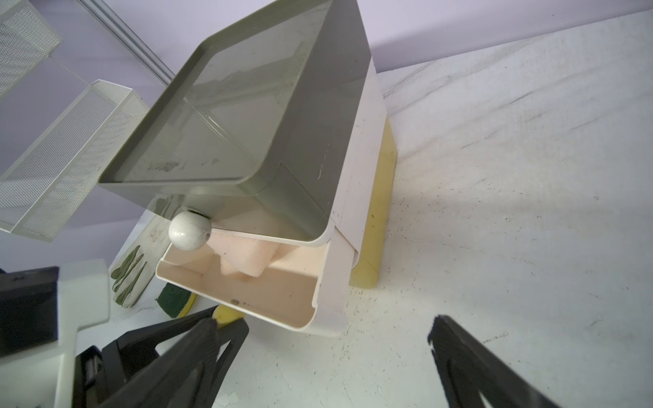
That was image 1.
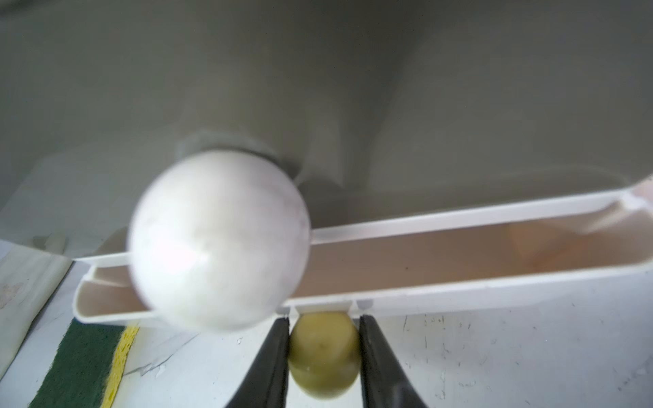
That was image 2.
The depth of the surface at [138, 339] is 8.8 in.
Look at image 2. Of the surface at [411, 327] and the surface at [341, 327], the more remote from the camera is the surface at [411, 327].
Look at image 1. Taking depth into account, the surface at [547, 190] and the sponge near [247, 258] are 12.2 in apart.
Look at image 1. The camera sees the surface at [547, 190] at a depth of 9.4 in.
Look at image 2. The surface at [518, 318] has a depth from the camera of 6.5 in.
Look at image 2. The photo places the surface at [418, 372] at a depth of 6.4 in.
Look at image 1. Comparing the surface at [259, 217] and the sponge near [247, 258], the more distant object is the sponge near [247, 258].
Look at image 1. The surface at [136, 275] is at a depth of 19.0 in.
